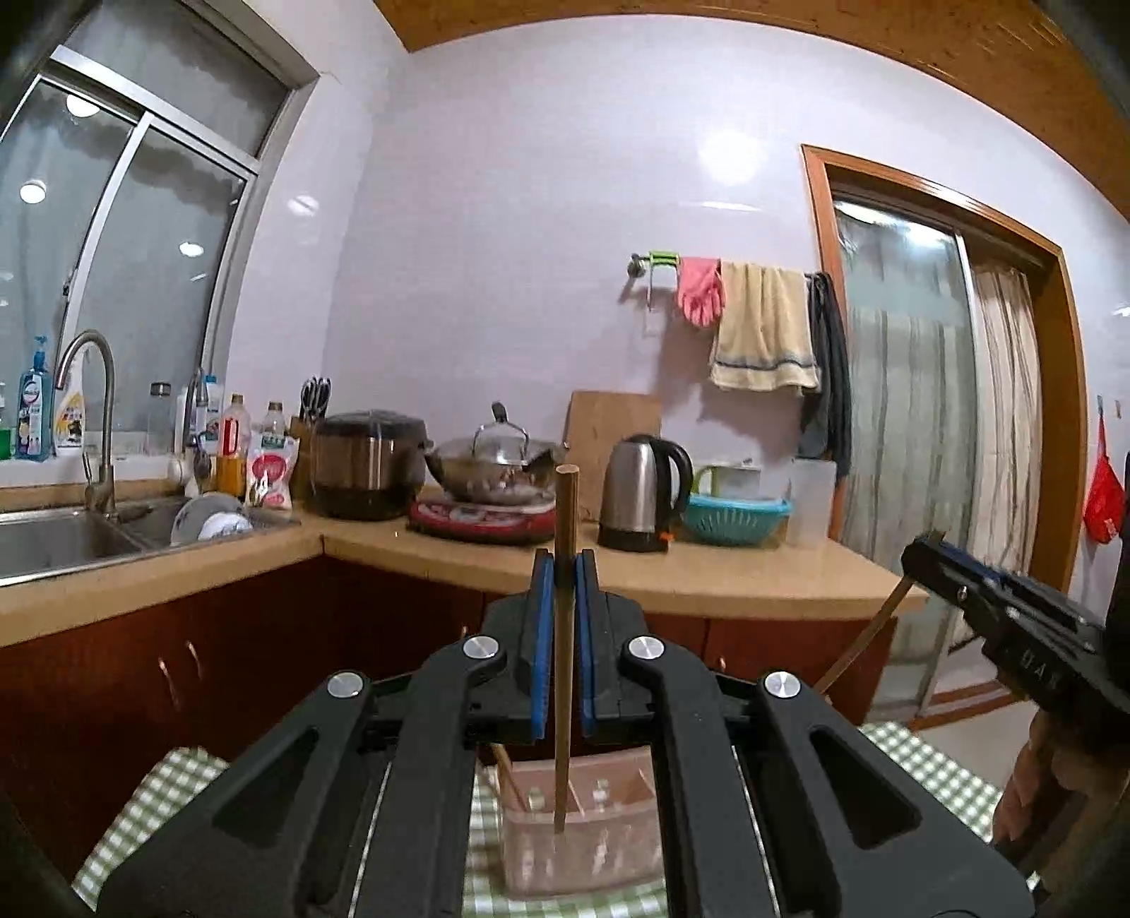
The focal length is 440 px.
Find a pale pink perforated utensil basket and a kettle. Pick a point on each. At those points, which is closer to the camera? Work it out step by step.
Pale pink perforated utensil basket: pixel (609, 827), depth: about 23.0 cm
Kettle: pixel (637, 508), depth: about 84.6 cm
Depths: 23.0 < 84.6
Closer: pale pink perforated utensil basket
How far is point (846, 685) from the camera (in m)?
0.576
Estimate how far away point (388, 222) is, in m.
1.366
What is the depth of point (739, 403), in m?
1.145
